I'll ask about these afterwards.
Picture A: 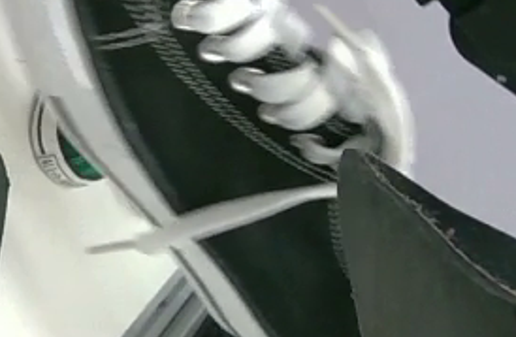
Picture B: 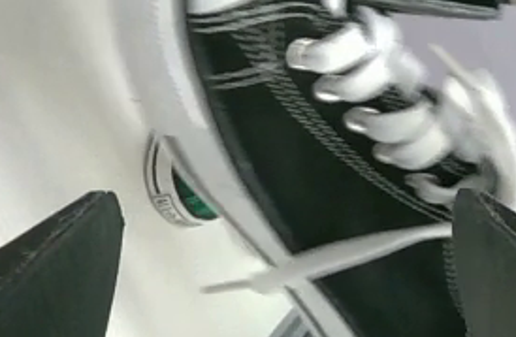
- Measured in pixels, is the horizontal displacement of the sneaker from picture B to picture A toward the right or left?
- left
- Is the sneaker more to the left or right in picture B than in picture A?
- right
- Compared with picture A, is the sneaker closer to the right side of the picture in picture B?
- yes
